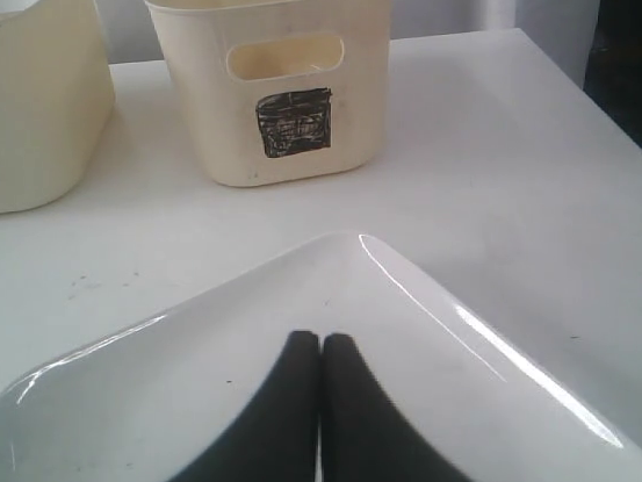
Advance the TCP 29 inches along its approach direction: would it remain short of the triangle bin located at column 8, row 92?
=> No
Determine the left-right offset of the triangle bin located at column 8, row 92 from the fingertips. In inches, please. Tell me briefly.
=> It comes to 8.6 inches to the left.
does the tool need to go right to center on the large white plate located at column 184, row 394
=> No
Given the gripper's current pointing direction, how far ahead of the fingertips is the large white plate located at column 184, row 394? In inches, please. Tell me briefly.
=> Close to 6.4 inches.
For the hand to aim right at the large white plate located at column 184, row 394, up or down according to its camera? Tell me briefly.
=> Down, in the image.
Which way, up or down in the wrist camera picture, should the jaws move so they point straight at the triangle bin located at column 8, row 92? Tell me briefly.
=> Looks like up.
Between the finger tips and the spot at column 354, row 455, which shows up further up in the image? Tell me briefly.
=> In the image, the finger tips appear further up.
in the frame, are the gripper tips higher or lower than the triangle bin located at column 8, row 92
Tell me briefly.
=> The gripper tips are lower in the frame.
